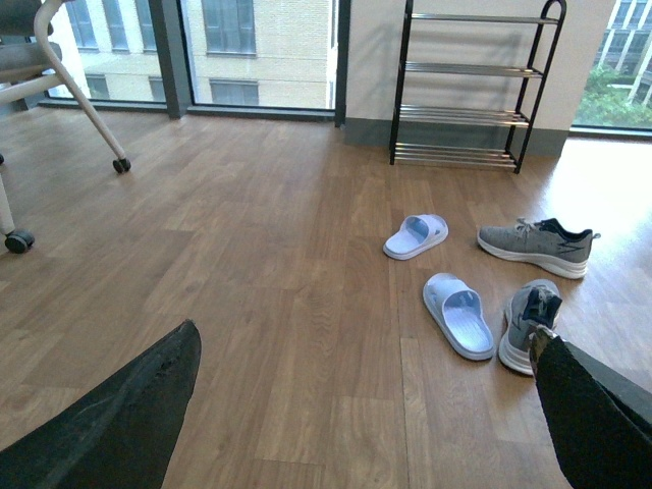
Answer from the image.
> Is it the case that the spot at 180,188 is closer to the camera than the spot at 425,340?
no
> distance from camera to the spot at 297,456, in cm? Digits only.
58.2
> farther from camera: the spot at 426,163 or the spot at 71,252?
spot at 426,163
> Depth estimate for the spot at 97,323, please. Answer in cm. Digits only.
79.9
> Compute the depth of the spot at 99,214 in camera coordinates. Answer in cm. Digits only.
121.6
